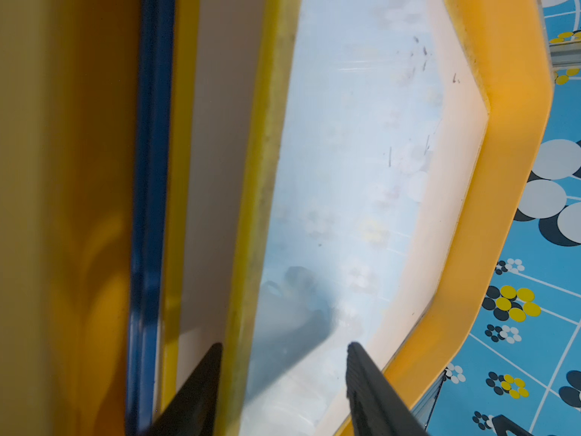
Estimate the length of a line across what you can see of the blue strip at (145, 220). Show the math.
True size ≈ 1.1 cm
Edge pixels: (133, 220), (164, 222)
Apparent size = √((164 - 133)² + (222 - 220)²) = 31 px
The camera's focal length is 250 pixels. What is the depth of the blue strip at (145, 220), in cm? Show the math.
Depth = focal length × true size / apparent size = 250 × 1.1 / 31 = 8.9 cm
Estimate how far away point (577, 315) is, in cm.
49.5
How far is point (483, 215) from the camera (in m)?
0.263
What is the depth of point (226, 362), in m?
0.071
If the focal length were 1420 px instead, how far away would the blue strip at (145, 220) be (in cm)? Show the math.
Depth = focal length × true size / apparent size = 1420 × 1.1 / 31 = 50.4 cm
